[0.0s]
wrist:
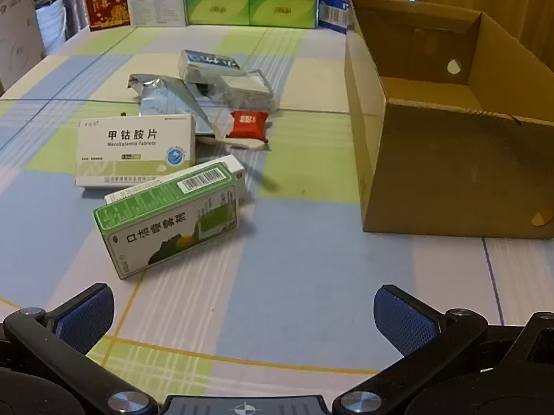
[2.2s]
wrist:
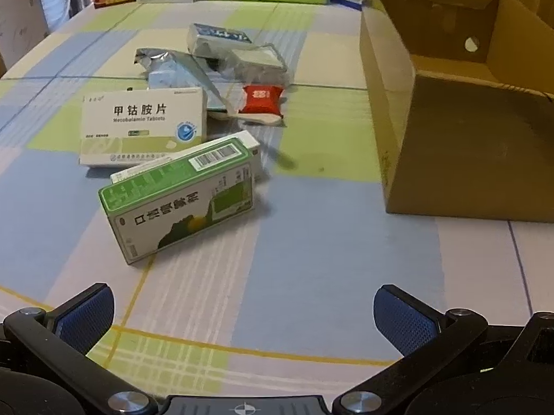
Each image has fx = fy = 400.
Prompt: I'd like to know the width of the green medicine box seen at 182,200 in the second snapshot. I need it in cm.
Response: 6.0 centimeters

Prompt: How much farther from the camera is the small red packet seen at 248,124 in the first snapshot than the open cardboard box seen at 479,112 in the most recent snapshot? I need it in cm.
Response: 21.1 centimeters

